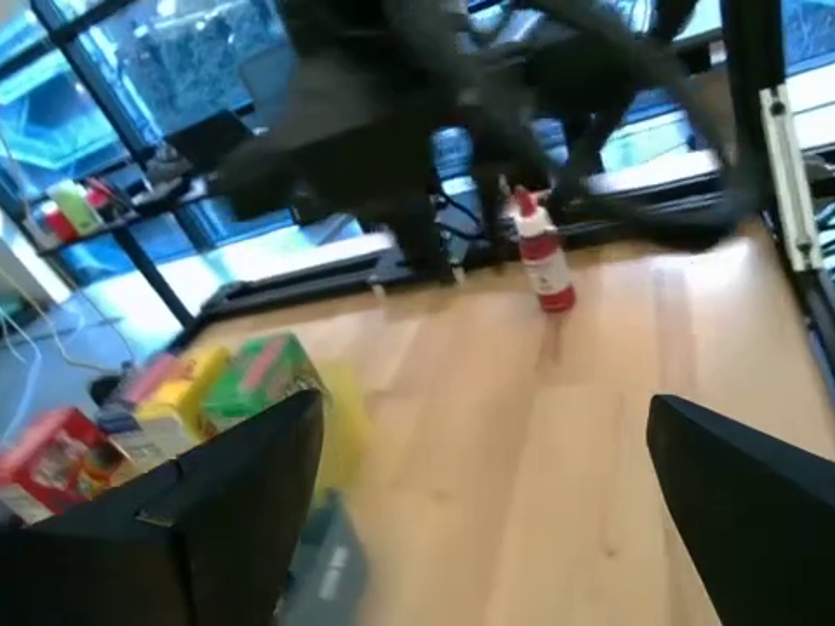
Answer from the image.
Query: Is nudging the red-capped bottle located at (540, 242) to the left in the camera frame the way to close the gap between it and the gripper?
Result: yes
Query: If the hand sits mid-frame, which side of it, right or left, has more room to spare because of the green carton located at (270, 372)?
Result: right
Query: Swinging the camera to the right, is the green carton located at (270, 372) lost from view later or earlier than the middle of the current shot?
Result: earlier
